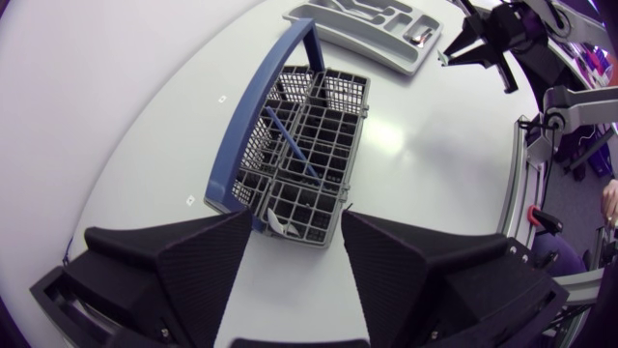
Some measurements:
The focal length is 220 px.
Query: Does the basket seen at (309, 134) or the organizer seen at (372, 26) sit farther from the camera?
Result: the organizer
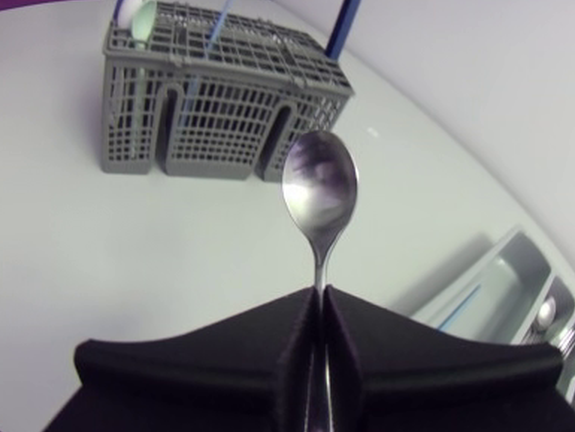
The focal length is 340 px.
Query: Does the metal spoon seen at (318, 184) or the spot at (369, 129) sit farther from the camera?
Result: the spot at (369, 129)
